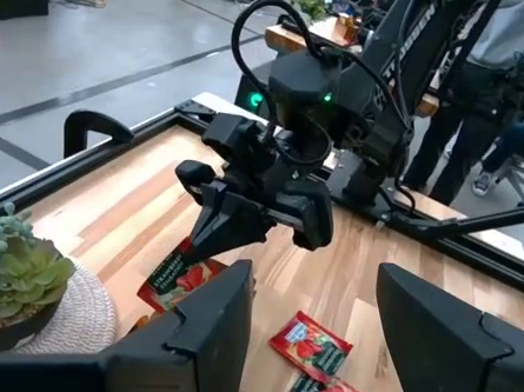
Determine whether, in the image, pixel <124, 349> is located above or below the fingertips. below
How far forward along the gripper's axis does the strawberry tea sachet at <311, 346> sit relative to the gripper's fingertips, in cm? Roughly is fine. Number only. 25
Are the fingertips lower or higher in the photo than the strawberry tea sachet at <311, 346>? higher
